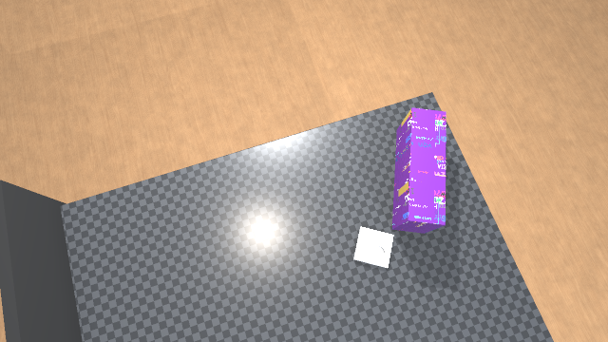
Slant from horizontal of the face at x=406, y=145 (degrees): 89
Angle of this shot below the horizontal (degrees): 73
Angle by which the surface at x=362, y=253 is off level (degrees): 0
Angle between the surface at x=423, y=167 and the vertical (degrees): 90
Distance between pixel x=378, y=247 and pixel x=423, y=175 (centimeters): 18.0
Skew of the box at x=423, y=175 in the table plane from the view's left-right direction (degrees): 83
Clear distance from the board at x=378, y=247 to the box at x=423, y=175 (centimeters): 1.2
